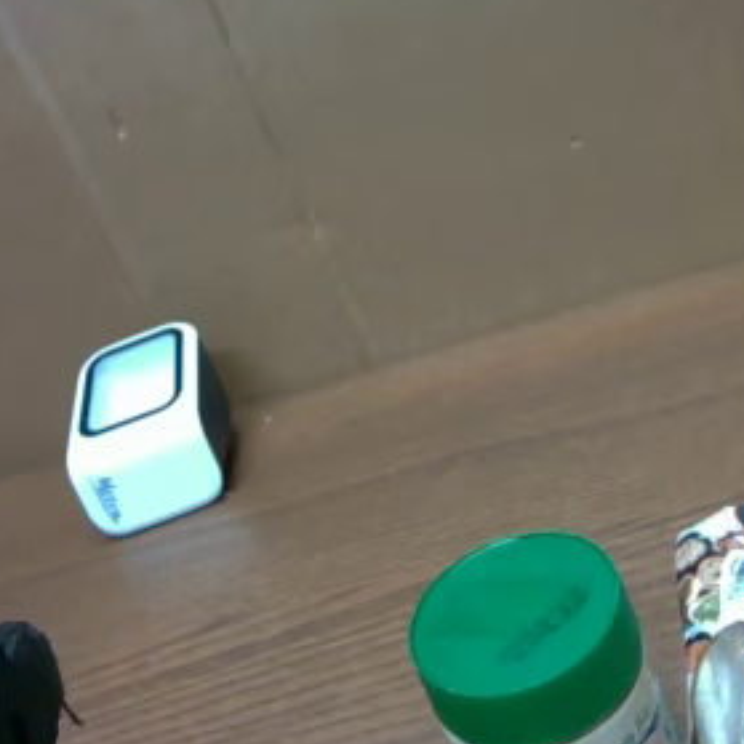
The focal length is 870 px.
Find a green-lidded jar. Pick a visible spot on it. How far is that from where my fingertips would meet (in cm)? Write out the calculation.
Where the fingertips would meet: at (475, 671), depth ≈ 9.5 cm
Green-lidded jar: at (524, 633), depth ≈ 24.0 cm
Ahead = object depth - fingertip depth = 24.0 - 9.5 = 14.5 cm
Right of the fingertips ≈ 1.3 cm
Down from the fingertips ≈ 4.3 cm
Straight-line distance = √(ahead² + right² + down²) = √(14.5² + 1.3² + 4.3²) = 15.2 cm
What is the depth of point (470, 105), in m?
0.566
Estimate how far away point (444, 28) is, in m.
0.546
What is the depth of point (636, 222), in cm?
59.3
